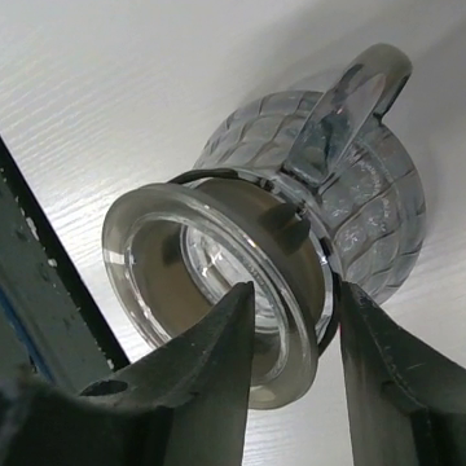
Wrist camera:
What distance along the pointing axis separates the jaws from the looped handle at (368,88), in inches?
2.7 in.
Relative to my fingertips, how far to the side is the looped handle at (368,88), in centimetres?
2.4 cm to the right.
